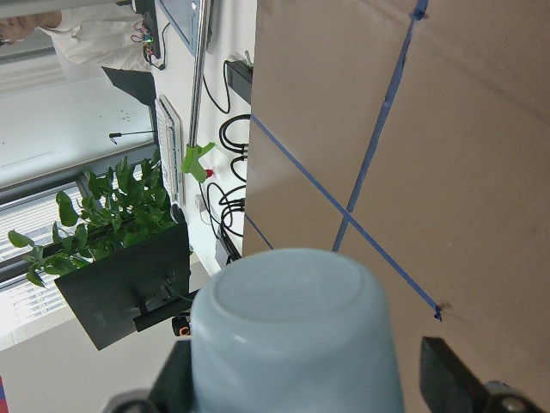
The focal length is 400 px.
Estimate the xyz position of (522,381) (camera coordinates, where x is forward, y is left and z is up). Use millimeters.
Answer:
(374, -231, -165)

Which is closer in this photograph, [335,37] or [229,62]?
[335,37]

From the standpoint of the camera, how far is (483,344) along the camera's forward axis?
39.9cm

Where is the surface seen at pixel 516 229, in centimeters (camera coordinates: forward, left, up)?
(32.3, -19.4, -1.8)

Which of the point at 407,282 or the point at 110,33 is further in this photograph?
the point at 110,33

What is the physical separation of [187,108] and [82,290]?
52.8 centimetres

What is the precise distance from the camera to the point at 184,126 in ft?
3.846

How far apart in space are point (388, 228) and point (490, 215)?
0.426ft

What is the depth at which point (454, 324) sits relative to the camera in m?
0.423

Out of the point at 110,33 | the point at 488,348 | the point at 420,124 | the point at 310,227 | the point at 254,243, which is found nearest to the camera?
the point at 420,124

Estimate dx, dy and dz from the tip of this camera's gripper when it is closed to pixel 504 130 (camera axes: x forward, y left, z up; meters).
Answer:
(0.142, -0.160, 0.115)

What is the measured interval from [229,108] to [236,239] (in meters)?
0.391

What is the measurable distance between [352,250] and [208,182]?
2.329ft

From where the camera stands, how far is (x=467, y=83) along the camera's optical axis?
312 mm

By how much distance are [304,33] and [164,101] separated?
84.3cm

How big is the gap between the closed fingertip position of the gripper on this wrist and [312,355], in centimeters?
6.2

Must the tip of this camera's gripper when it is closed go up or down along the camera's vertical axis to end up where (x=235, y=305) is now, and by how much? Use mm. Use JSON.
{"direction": "up", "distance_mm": 30}

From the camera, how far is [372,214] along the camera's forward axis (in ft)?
1.543

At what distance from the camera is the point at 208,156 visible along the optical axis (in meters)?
1.083

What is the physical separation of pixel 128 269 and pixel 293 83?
26.66 inches

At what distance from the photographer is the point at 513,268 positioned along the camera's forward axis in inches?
13.31

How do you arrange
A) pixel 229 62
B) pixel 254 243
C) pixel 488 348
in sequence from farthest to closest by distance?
pixel 254 243 → pixel 229 62 → pixel 488 348

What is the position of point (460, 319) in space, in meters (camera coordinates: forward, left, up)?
(0.413, -0.190, -0.117)

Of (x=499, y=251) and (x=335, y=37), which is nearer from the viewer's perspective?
(x=499, y=251)

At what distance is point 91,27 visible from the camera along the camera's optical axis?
132.7 cm

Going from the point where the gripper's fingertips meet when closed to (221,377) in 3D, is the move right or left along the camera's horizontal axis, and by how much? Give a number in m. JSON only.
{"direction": "left", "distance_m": 0.026}

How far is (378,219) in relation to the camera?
18.28 inches
